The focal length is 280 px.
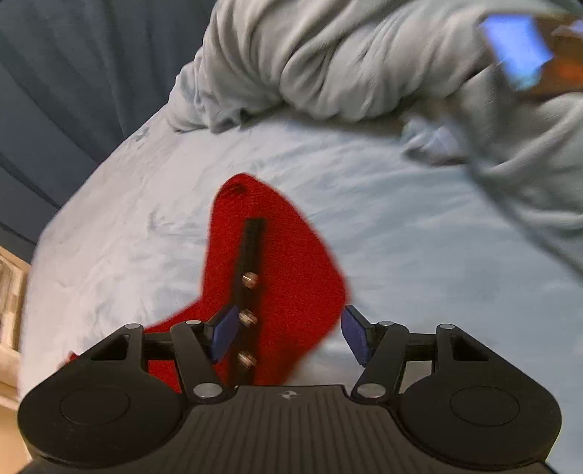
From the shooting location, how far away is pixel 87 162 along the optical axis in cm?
85.1

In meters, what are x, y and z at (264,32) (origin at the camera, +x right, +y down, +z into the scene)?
(-0.033, -0.251, 0.273)

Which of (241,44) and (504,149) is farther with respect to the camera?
(241,44)

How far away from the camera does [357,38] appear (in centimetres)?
23.2

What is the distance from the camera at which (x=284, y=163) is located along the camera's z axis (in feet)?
1.28

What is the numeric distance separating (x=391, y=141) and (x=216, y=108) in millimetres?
344

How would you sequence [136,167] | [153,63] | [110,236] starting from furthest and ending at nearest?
[153,63], [136,167], [110,236]

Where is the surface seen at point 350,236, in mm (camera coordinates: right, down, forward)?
(59, 0, 275)

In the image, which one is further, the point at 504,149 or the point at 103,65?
the point at 103,65

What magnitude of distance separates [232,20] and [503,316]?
0.44 m

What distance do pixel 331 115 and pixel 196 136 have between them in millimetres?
367

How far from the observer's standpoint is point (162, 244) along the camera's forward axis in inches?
15.84

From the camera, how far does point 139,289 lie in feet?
1.20

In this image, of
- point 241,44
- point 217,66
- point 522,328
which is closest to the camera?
point 522,328

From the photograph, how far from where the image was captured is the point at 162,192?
503 mm

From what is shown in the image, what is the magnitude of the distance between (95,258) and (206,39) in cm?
48.0

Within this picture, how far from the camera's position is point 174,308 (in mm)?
318

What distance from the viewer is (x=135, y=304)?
35.3 centimetres

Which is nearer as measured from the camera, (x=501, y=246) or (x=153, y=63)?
(x=501, y=246)

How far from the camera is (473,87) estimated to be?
0.17 metres

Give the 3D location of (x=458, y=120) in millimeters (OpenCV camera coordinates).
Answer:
(167, -117, 224)

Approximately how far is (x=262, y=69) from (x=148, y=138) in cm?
58.1

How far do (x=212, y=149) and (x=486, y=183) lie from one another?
473mm
